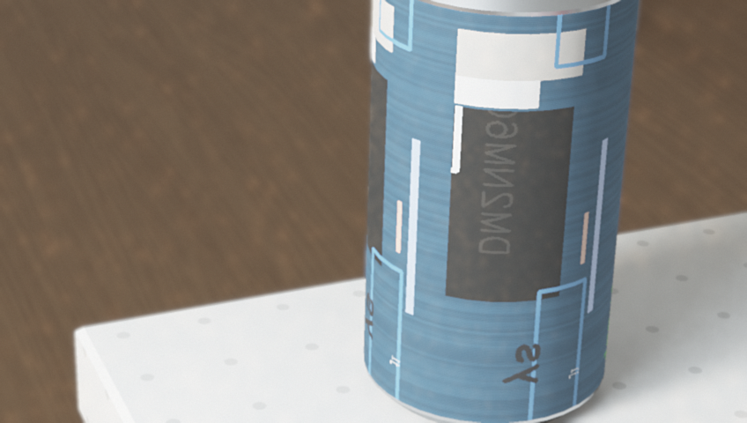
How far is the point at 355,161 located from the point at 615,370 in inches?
75.57

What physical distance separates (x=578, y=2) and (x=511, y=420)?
0.374ft

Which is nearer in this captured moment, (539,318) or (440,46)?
(440,46)

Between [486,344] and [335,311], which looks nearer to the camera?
[486,344]

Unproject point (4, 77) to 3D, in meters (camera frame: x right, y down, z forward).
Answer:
(-0.511, -0.186, 2.661)

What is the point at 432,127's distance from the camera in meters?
0.465

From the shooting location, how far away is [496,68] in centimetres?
45.2

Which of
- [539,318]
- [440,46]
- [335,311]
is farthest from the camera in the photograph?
[335,311]

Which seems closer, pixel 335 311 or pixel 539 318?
pixel 539 318

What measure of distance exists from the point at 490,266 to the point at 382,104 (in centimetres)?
4.8

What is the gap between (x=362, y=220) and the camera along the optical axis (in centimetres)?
229.8

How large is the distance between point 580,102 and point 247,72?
88.75 inches

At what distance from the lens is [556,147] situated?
0.464 metres

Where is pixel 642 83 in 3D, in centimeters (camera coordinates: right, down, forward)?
(37.9, -18.0, 270.1)

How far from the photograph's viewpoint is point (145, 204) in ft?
7.621

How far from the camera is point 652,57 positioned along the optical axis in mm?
2787

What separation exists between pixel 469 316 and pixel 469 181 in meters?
0.037

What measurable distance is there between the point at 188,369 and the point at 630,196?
1.887 m

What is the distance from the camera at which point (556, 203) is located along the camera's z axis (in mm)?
471

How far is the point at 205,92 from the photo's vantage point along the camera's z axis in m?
2.630

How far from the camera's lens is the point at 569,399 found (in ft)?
1.647

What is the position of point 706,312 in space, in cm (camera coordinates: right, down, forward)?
(9.8, 3.0, 56.2)

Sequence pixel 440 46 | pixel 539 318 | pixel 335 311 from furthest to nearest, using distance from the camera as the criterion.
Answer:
pixel 335 311 → pixel 539 318 → pixel 440 46
